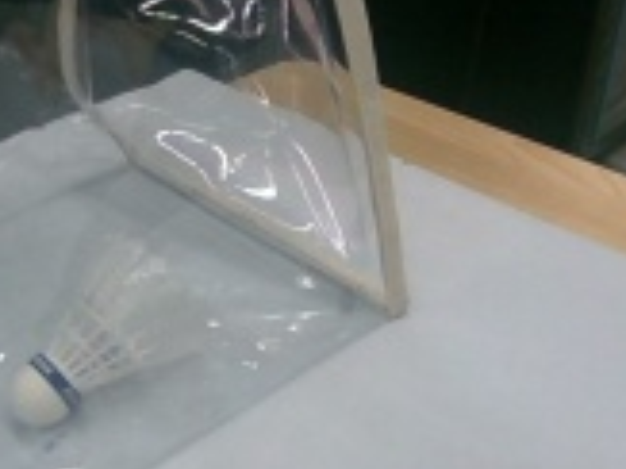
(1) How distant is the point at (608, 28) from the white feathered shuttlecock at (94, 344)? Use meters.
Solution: 1.425 m
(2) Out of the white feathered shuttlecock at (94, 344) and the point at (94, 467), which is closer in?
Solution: The point at (94, 467)
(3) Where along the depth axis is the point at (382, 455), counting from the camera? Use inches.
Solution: 12.3 in
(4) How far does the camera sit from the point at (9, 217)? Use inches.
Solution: 17.4 in
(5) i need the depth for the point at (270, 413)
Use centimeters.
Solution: 32.8 cm
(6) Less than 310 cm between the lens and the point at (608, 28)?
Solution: Yes
